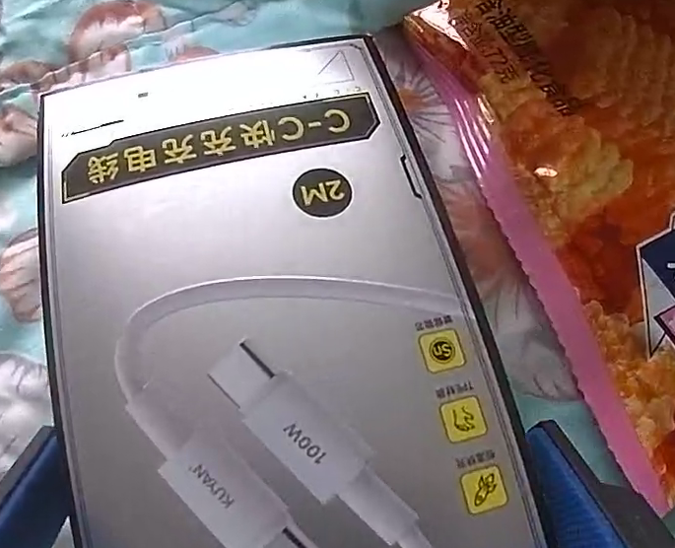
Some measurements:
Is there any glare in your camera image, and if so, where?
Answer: Yes, near the top of the box
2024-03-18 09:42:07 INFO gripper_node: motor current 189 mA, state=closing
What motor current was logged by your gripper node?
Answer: 189 mA
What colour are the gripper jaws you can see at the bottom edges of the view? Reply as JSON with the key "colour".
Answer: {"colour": "blue"}
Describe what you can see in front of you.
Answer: A boxed charging cable appears upside down between two gripper jaws, with a picture of the cable on its front. To the right is a shiny food packet with a crinkled edge, and both are over a floral-patterned fabric.
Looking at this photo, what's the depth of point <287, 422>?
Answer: About 97 mm
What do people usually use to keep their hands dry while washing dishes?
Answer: Rubber gloves
